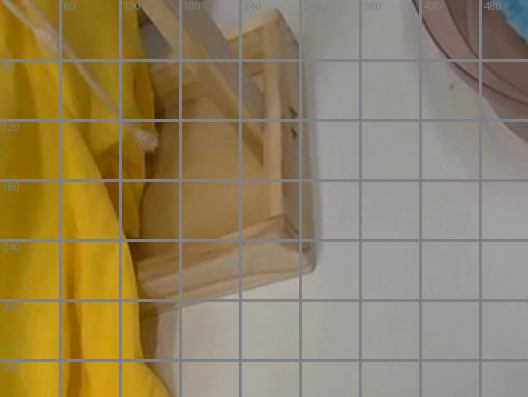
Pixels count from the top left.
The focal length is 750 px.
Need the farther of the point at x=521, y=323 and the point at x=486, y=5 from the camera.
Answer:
The point at x=486, y=5
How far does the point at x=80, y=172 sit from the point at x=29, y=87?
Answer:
Approximately 7.1 cm
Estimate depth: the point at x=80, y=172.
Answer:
Approximately 54.9 cm
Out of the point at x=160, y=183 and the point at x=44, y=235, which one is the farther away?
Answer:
The point at x=160, y=183
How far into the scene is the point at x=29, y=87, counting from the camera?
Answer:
Approximately 53.6 cm
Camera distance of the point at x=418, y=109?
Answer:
Approximately 60.8 cm
